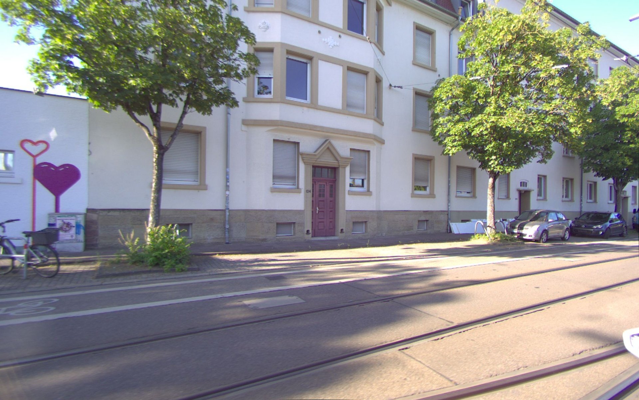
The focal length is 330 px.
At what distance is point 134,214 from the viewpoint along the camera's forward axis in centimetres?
1009

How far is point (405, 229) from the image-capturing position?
16.0 meters

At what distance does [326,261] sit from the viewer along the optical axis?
9218 millimetres

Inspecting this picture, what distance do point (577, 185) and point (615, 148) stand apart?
5857mm

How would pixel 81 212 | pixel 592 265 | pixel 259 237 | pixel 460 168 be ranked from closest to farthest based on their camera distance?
pixel 592 265 → pixel 81 212 → pixel 259 237 → pixel 460 168

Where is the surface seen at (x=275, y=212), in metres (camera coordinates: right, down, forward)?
(-1.73, 0.35, 12.12)

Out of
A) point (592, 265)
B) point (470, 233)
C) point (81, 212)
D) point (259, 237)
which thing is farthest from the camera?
point (470, 233)

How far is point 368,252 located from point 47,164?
967 centimetres

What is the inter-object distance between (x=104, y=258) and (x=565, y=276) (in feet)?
35.7

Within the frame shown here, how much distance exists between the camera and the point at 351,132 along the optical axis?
13459 mm

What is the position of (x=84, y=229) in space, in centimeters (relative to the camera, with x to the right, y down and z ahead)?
(-682, 74, 942)

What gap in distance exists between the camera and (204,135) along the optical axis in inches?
440

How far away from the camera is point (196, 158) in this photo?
11.2 m

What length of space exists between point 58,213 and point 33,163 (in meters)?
1.46

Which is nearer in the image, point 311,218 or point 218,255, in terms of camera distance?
point 218,255

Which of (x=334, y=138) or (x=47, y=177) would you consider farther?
(x=334, y=138)

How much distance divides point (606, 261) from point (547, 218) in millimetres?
7372

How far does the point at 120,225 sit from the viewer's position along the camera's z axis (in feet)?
32.5

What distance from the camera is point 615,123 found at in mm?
22006

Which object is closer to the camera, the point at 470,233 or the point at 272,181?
the point at 272,181

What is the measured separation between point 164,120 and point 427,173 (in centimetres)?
1239

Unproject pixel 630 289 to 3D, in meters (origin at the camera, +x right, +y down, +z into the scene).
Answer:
(5.79, 1.57, 6.14)

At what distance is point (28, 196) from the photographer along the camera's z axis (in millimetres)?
8826
